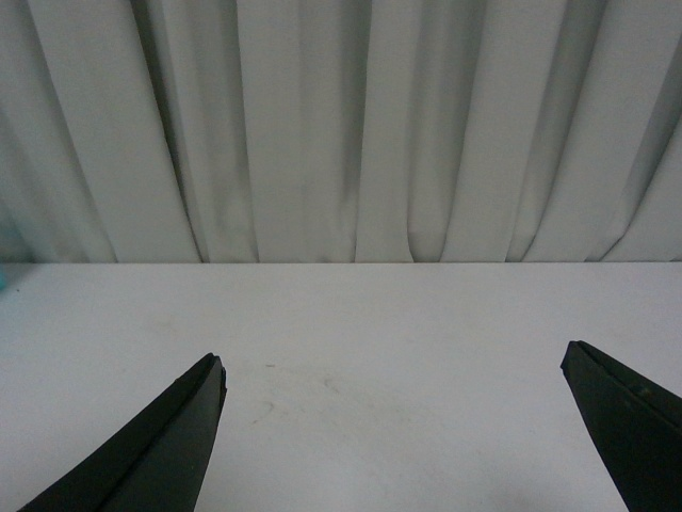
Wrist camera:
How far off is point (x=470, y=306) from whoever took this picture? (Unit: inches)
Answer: About 22.4 in.
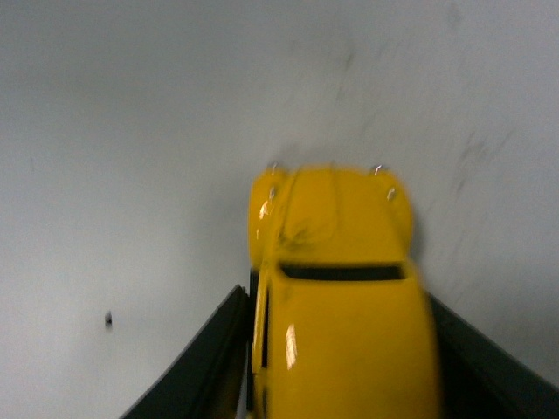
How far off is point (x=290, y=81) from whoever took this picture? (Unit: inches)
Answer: About 5.4 in.
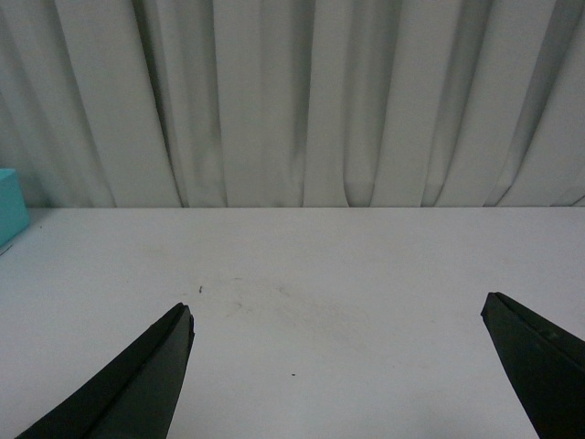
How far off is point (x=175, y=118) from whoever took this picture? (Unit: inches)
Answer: About 22.1 in.
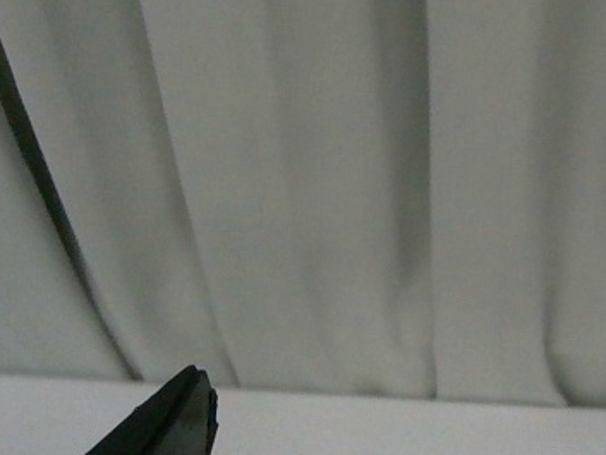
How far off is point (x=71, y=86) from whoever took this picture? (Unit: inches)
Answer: About 15.0 in.
